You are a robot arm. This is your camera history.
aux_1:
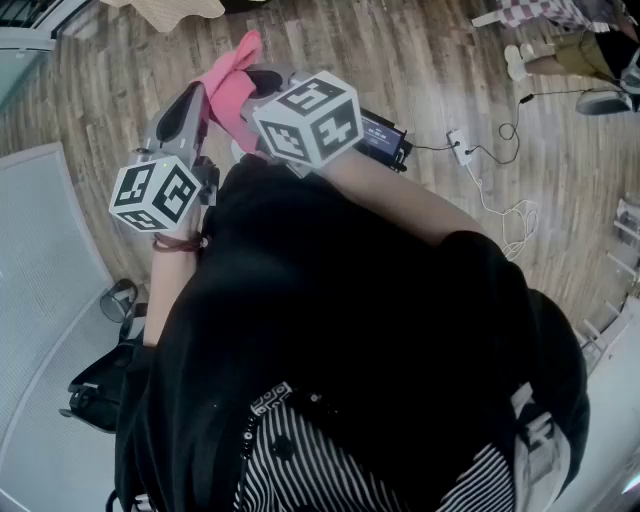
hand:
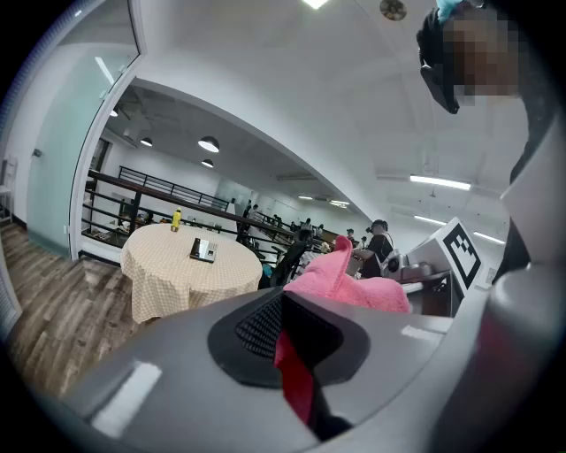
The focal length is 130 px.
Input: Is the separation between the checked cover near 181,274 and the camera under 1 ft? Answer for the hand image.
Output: no
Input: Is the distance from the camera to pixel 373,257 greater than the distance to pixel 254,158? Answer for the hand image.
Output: no
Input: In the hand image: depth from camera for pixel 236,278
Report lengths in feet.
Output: 2.7 ft
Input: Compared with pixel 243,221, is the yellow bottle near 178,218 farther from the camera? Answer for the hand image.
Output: no
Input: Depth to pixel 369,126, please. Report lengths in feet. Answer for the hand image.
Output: 8.0 ft
